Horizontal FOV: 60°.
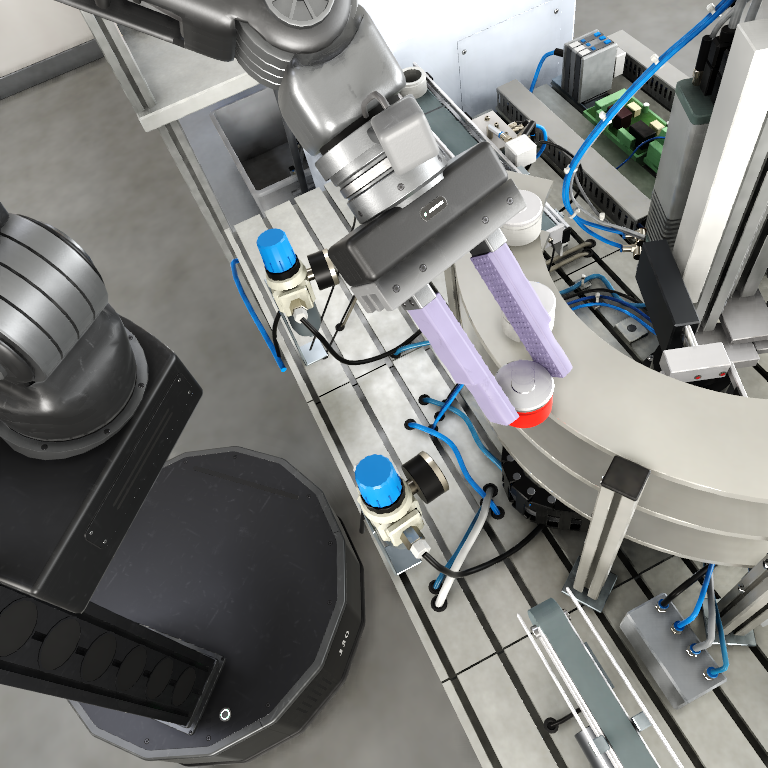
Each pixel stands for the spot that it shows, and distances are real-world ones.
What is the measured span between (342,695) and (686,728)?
0.924 m

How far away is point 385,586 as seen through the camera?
1453mm

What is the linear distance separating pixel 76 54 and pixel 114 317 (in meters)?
2.788

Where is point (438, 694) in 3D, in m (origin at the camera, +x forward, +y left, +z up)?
(1.322, -0.109, -0.621)

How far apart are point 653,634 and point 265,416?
1.306 meters

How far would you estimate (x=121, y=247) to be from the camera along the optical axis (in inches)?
86.31

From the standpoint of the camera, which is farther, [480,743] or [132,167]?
[132,167]

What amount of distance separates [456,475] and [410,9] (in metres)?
0.694

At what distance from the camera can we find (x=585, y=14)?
2448 millimetres

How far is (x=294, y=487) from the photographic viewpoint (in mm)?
1338

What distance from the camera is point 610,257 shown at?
0.844 m

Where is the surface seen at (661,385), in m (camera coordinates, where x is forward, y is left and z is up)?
(0.464, -0.195, -0.001)

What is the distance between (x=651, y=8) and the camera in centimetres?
240.1

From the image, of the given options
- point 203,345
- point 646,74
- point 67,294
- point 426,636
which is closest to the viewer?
point 67,294

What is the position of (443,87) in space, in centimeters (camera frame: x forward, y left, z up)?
(102.7, -9.2, 46.1)

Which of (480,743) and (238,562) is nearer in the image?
(480,743)

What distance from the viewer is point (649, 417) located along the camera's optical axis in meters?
0.453

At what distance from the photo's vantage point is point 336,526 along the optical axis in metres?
1.280

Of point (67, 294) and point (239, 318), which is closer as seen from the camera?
point (67, 294)

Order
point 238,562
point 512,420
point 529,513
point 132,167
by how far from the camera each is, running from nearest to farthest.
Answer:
point 512,420, point 529,513, point 238,562, point 132,167

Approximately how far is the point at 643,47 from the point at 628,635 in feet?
2.811

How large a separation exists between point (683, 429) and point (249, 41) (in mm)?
357

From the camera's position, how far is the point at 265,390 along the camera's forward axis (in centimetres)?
178.7
